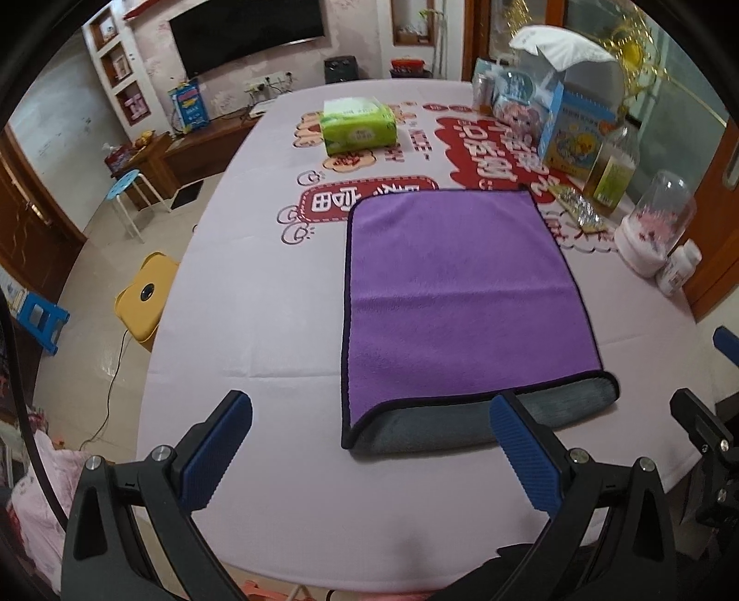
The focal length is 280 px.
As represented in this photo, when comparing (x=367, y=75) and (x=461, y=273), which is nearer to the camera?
(x=461, y=273)

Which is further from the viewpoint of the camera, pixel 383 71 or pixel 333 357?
pixel 383 71

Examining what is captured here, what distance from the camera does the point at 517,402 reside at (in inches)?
3.75

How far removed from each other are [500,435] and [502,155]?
21.37 inches

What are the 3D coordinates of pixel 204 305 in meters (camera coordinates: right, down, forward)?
(-0.216, -0.010, 0.332)

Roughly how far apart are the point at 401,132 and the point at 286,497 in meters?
0.633

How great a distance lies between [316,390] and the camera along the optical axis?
0.889 ft

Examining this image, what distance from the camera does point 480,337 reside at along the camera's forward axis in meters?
0.278

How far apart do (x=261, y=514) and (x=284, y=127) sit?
0.749m

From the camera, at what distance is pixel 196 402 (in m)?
0.271

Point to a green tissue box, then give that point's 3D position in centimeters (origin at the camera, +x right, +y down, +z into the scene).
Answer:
(358, 127), at (-1.6, -32.7, 42.6)

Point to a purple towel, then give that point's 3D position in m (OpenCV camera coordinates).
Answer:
[462,296], at (0.104, -0.018, 0.302)

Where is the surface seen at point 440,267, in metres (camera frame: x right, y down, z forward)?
(0.085, -0.053, 0.322)

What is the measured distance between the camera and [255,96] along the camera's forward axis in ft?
5.313

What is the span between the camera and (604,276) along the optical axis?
1.000ft

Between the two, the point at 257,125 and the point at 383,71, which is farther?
the point at 383,71

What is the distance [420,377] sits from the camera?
0.862 ft

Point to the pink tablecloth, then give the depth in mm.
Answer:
(259, 287), 337 mm

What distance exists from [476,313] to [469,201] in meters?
0.185

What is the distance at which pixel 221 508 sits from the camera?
21.3 centimetres
